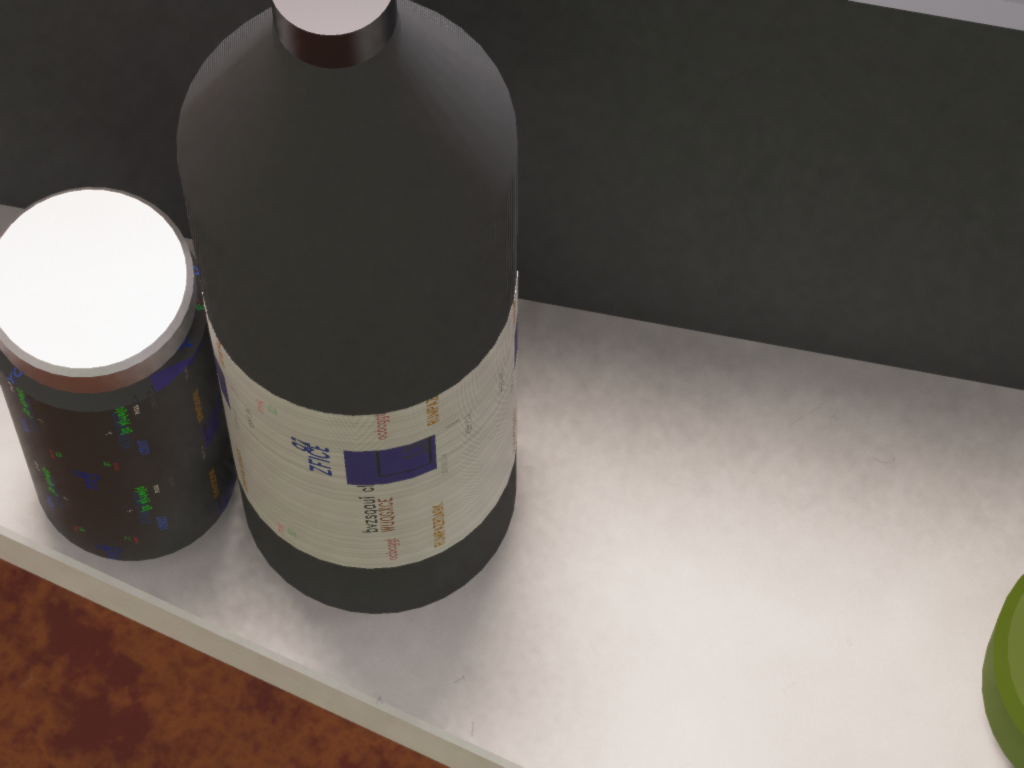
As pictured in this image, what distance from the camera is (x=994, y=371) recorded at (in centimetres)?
109.1

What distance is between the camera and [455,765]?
107.2 cm

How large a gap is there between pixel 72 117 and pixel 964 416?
30.1cm

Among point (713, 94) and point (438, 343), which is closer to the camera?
point (438, 343)

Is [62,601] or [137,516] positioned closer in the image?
[137,516]

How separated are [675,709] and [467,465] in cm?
12.1

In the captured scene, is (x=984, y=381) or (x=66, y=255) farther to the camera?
(x=984, y=381)

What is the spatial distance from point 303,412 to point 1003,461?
26.8 cm

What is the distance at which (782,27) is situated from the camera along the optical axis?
92.5 cm

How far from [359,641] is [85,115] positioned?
0.185 metres

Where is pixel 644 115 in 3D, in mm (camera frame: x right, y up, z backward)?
(39, 78, -985)

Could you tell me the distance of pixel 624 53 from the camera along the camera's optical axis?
95.5cm

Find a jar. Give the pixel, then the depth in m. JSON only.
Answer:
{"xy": [112, 374], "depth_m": 0.949}

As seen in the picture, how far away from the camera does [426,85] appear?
2.739 feet

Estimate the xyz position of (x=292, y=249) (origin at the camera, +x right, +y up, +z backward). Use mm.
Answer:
(-55, 34, -850)

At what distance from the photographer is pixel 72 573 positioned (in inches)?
42.63

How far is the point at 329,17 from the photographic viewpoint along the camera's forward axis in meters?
0.798

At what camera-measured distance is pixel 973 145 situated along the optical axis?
3.158 ft
